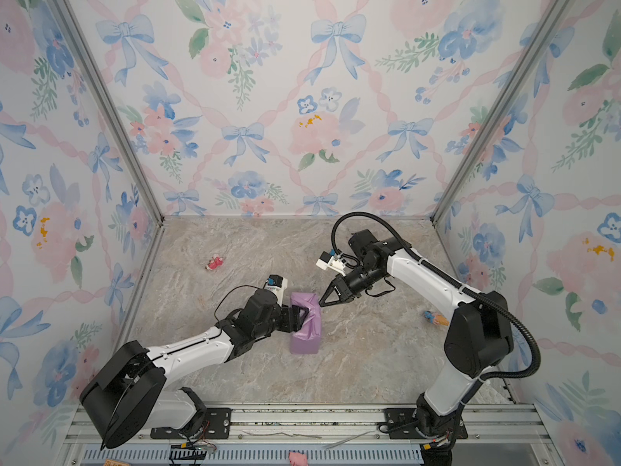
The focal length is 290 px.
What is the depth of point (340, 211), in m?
1.276
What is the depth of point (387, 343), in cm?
90.4
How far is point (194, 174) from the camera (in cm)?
112.2
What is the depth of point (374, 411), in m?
0.790
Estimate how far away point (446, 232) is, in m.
1.238
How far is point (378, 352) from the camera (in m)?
0.886
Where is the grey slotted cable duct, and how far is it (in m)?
(152, 454), 0.714 m
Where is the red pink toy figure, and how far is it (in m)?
(215, 261), 1.062 m
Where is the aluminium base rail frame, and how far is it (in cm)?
(180, 425), 61.7 cm
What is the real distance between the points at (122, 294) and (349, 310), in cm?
78.2
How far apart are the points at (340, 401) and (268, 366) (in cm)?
22.1
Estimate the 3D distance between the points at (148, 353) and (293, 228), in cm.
83.6
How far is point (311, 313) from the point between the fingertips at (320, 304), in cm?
4.5
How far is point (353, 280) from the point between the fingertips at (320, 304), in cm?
11.9
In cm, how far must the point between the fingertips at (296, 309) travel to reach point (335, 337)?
17.5
